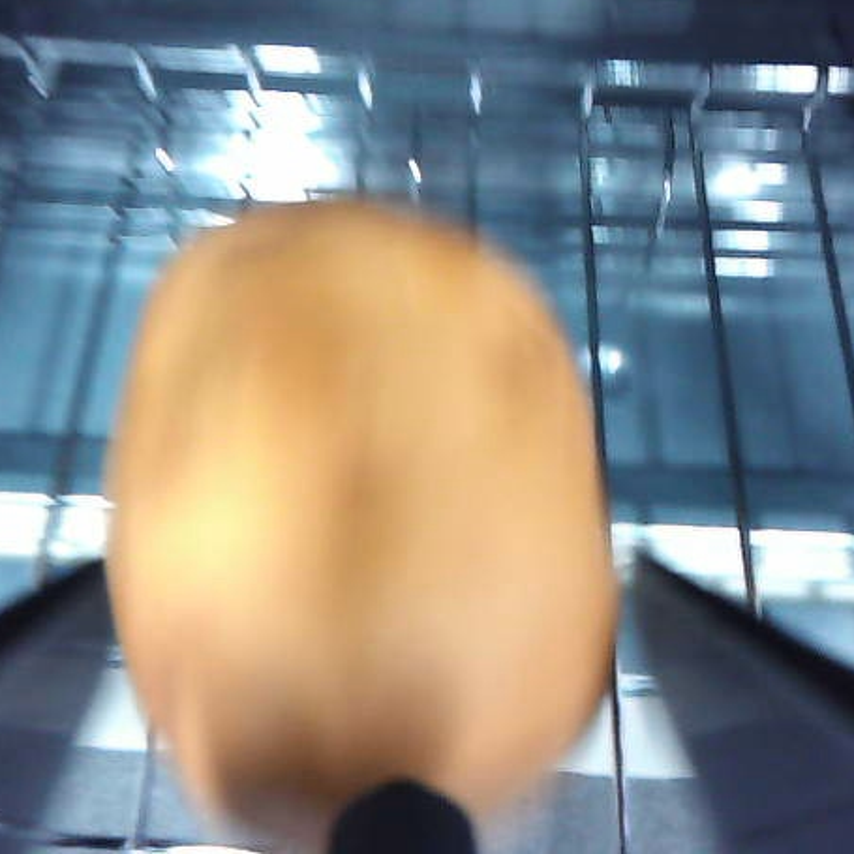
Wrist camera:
So how far away from us is the potato in this picture (metres)? Digits only. -> 0.082
What left-right and up-down translation of the end effector aligns it with the potato, leaving depth alone (metres)? Digits only. Positive means left and down. -> 0.003, -0.032
